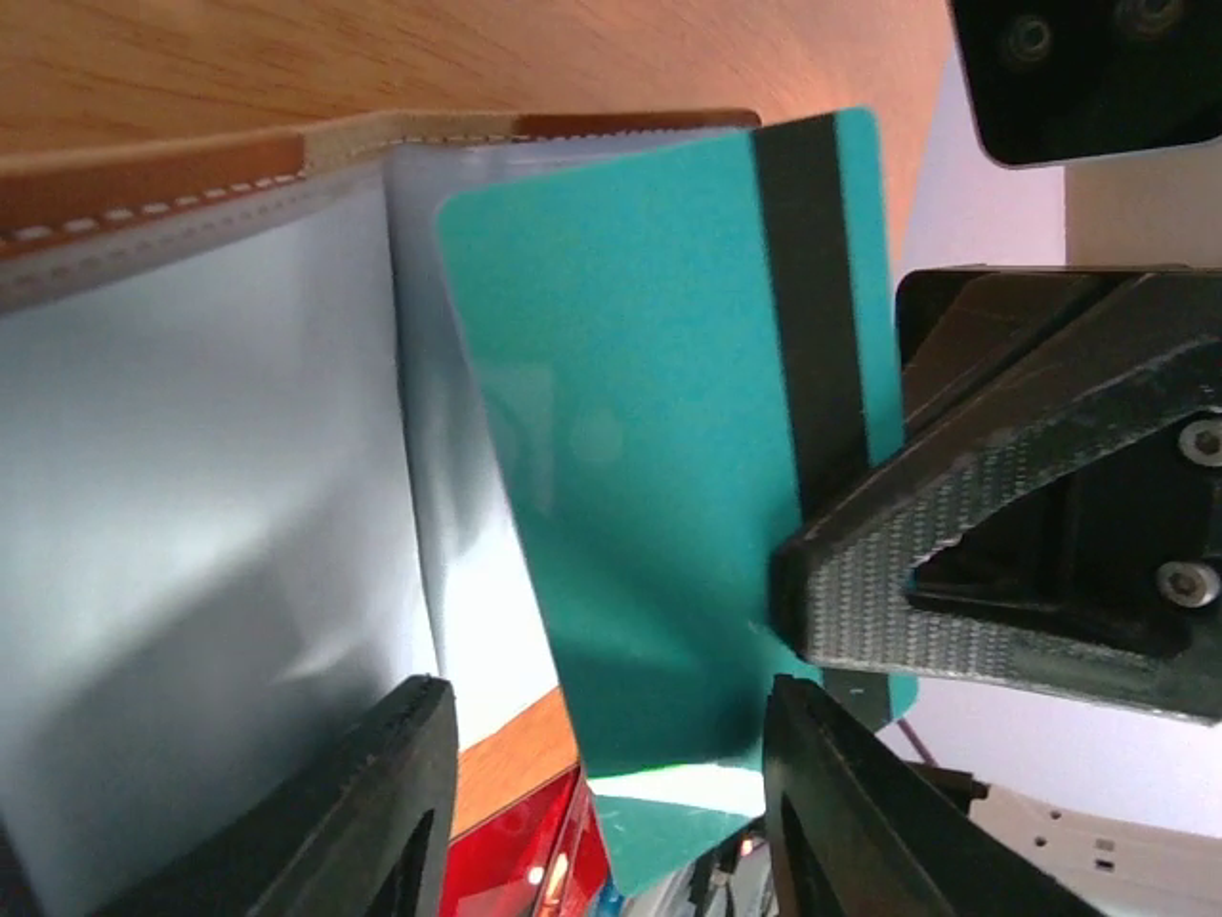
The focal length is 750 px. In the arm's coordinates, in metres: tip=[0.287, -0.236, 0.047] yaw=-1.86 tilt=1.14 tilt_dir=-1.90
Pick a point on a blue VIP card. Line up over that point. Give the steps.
Blue VIP card: pixel (676, 306)
Spot straight below the gripper: (609, 717)
Offset right in the picture ~ 0.009 m
Offset up in the picture ~ 0.052 m
Picture right, in the arm's axes = (cos(yaw), sin(yaw)) = (cos(-1.86), sin(-1.86)) = (-0.285, -0.958)
Picture up, in the arm's axes = (-sin(yaw), cos(yaw)) = (0.958, -0.285)
Move = offset right * picture right + offset up * picture up = 0.009 * (-0.285, -0.958) + 0.052 * (0.958, -0.285) = (0.047, -0.023) m
Goal = tip + move = (0.287, -0.236) + (0.047, -0.023) = (0.334, -0.259) m
Distance to move = sqrt(0.047**2 + (-0.023)**2) = 0.052 m
Lined up to begin with (within 0.02 m)? 0.052 >= 0.02, so no
